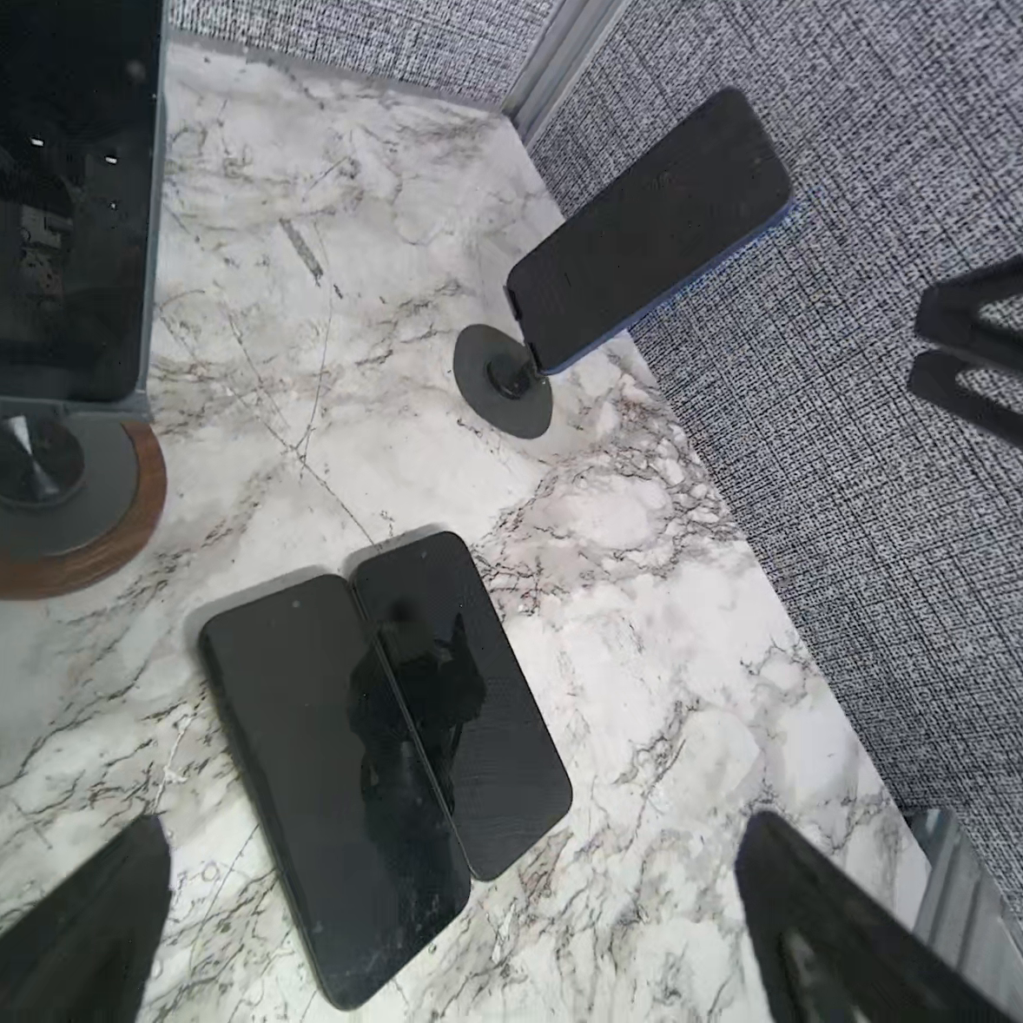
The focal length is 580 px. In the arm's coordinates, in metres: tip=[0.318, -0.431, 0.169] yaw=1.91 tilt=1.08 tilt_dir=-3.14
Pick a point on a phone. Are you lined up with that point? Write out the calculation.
Phone: at (326, 753)
Where the gripper would land, going straight down: (216, 862)
Error right in the image ≈ 0.034 m
Error up in the image ≈ 0.037 m
Image right, in the arm's axes = (cos(yaw), sin(yaw)) = (cos(1.91), sin(1.91)) = (-0.333, 0.943)
Image up, in the arm's axes = (-sin(yaw), cos(yaw)) = (-0.943, -0.333)
Move = error right × image right + error up × image up = 0.034 × (-0.333, 0.943) + 0.037 × (-0.943, -0.333) = (-0.046, 0.020) m
New position = tip + move = (0.318, -0.431) + (-0.046, 0.020) = (0.272, -0.411) m
Length of the move = √((-0.046)² + 0.020²) = 0.050 m
Lined up (within 0.02 m)? 0.050 ≥ 0.02, so no
